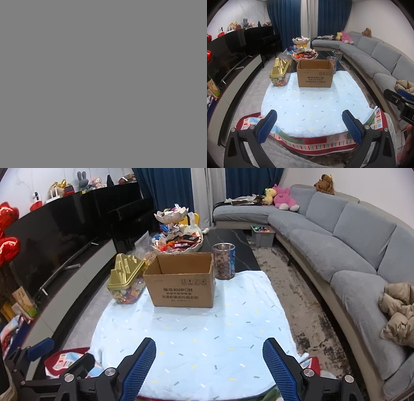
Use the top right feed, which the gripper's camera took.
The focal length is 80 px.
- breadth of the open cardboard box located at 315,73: 24.0 centimeters
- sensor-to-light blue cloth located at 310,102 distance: 47.9 centimeters
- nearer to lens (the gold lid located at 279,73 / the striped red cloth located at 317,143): The striped red cloth
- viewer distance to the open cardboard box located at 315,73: 48.8 centimeters
